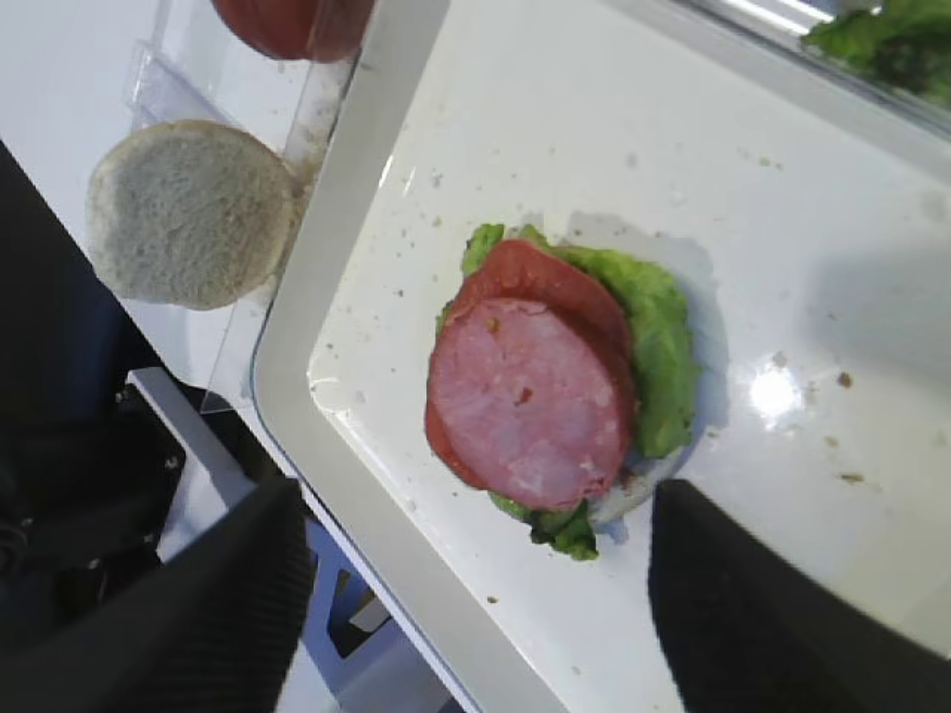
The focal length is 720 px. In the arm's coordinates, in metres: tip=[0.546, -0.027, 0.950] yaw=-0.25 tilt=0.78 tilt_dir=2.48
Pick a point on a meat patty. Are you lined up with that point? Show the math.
Meat patty: at (529, 407)
Going straight down, the gripper lands at: (759, 424)
Gap right in the image ≈ -0.048 m
Gap up in the image ≈ 0.004 m
Image right, in the arm's axes = (cos(yaw), sin(yaw)) = (cos(-0.25), sin(-0.25)) = (0.969, -0.247)
Image up, in the arm's axes = (-sin(yaw), cos(yaw)) = (0.247, 0.969)
Move = gap right × image right + gap up × image up = -0.048 × (0.969, -0.247) + 0.004 × (0.247, 0.969) = (-0.046, 0.016) m
Goal = tip + move = (0.546, -0.027) + (-0.046, 0.016) = (0.500, -0.011) m
Length of the move = √((-0.046)² + 0.016²) = 0.049 m
Lined up (within 0.02 m)? 0.049 ≥ 0.02, so no
